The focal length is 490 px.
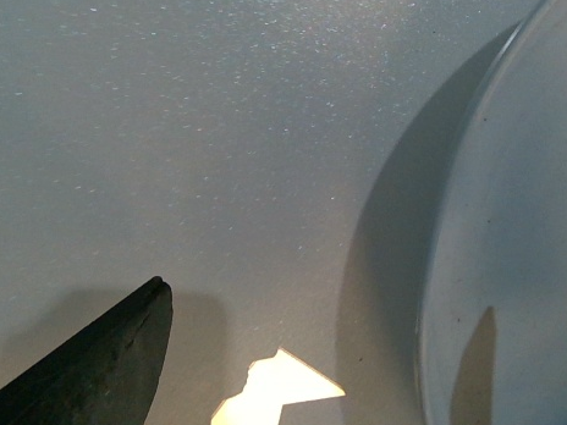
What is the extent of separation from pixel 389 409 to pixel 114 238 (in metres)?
0.081

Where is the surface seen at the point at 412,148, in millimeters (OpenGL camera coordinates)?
(32, 16, -120)

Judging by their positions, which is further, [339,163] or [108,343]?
[339,163]

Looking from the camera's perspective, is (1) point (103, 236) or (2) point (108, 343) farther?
(1) point (103, 236)

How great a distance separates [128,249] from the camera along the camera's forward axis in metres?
0.116

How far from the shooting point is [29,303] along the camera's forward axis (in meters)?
0.115

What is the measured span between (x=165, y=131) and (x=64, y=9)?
3.3cm

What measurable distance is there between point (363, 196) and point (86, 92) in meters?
0.068

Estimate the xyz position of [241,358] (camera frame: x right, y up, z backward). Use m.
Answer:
(-0.010, -0.036, -0.123)

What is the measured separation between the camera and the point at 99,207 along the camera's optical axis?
11.4 cm

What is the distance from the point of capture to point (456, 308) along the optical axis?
0.119 m

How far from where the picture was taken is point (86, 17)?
10.9cm

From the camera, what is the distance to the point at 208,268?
119 millimetres

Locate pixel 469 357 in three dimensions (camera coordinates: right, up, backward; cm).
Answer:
(4.7, -3.7, -12.0)

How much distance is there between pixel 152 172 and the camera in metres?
0.115

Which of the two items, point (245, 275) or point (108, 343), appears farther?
point (245, 275)

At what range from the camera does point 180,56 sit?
112 millimetres

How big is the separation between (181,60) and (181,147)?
20 mm

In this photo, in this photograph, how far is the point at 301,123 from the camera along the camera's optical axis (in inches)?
4.60

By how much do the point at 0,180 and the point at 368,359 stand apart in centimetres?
9.6

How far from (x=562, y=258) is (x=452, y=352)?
0.124 ft
